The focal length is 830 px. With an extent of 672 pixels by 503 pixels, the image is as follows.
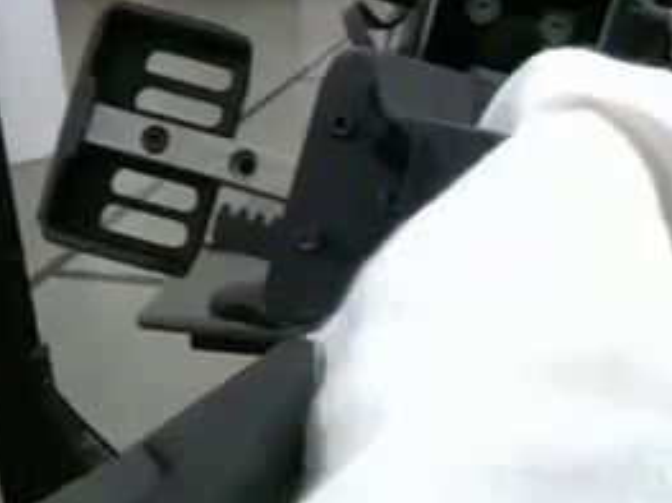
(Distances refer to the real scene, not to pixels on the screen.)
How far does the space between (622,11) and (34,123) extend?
472.8 cm

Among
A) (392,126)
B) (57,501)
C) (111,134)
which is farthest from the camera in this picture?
(111,134)

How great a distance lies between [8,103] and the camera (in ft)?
14.546

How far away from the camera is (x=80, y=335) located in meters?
2.926

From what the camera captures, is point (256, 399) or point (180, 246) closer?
point (256, 399)

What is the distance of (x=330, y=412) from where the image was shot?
3.29 inches

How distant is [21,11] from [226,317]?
3.844 metres

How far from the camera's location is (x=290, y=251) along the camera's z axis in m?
0.168

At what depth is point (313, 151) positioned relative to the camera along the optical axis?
0.555ft

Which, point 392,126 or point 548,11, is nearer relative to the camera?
point 392,126

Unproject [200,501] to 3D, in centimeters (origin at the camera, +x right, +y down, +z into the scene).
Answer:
(-1.0, 2.0, 6.7)

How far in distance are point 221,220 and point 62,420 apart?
444mm

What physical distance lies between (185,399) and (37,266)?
1.235m

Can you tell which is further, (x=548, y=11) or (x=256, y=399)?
(x=548, y=11)

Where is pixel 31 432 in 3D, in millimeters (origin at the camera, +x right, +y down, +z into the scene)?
(-205, 123, 581)

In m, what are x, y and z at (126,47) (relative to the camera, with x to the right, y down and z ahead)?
(-0.050, -0.049, 0.202)

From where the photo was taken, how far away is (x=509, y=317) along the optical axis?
0.076 m

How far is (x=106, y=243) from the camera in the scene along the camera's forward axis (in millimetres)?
197

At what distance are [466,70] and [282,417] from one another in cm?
13.8

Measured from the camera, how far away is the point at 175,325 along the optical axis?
106.6 centimetres

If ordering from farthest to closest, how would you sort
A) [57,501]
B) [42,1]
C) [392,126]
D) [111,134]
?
[42,1] > [111,134] > [392,126] > [57,501]

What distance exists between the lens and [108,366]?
9.008 feet

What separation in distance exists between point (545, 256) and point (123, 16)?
0.149 meters
